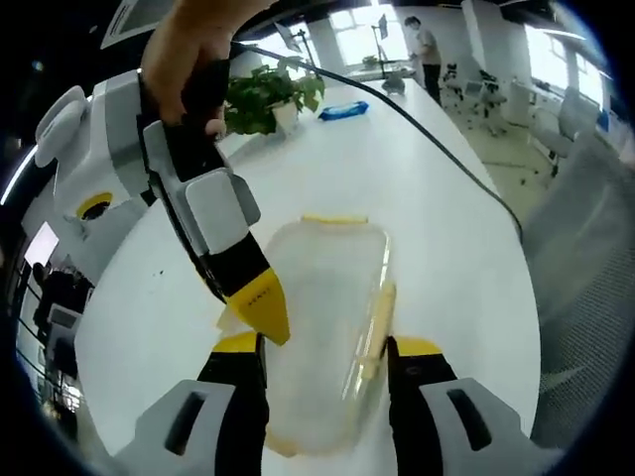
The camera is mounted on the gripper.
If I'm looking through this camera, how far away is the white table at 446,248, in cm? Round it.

around 21 cm

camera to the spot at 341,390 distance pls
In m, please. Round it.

around 0.14 m

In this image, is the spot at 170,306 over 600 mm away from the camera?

no

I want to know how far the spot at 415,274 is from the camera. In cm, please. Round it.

around 20 cm

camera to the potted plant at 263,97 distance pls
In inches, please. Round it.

around 19 in

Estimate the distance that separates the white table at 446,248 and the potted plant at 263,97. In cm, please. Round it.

around 59 cm

